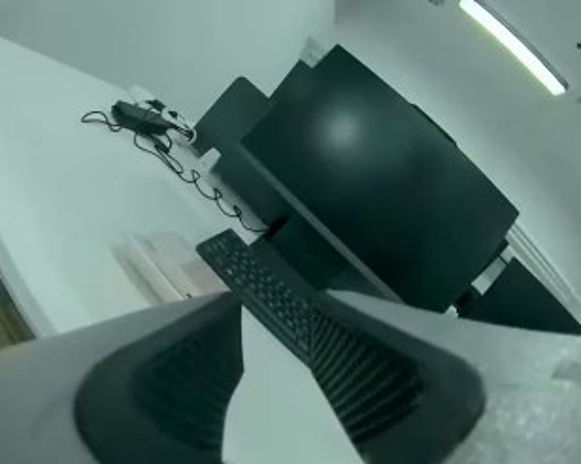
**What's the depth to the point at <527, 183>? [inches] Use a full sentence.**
In camera coordinates, the point at <527, 183> has a depth of 112.3 inches.

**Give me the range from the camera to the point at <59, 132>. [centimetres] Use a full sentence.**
Seen from the camera, the point at <59, 132> lies at a depth of 28.9 centimetres.

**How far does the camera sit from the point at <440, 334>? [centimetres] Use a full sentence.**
From the viewpoint of this photo, the point at <440, 334> is 7.7 centimetres away.

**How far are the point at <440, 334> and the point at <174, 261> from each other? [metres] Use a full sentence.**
The point at <440, 334> and the point at <174, 261> are 0.292 metres apart.

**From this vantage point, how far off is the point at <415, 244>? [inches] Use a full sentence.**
The point at <415, 244> appears at a camera distance of 20.7 inches.

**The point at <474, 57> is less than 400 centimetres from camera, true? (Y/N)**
Y

